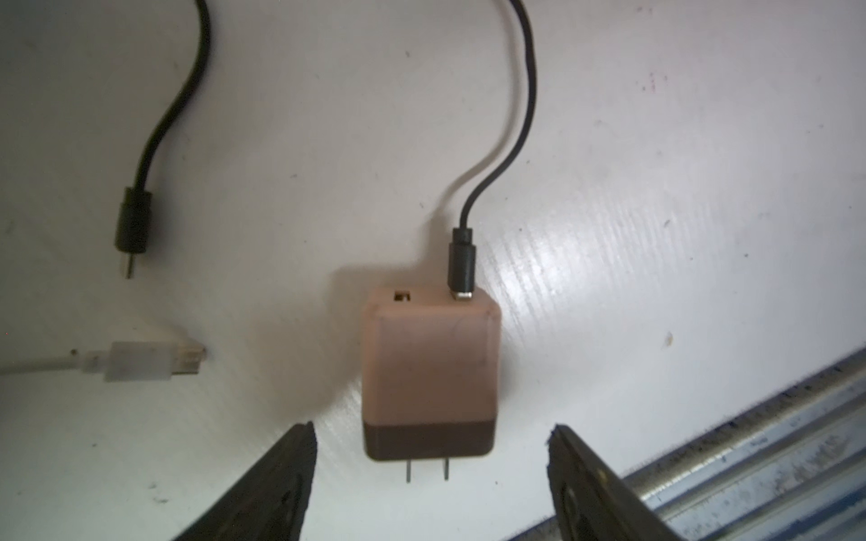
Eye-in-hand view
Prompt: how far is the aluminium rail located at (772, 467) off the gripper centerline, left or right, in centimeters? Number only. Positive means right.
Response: 15.4

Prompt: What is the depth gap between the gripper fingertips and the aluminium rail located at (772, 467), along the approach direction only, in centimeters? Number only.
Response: 2.1

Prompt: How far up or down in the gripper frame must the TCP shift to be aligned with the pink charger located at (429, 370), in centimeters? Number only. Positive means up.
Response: 2.4

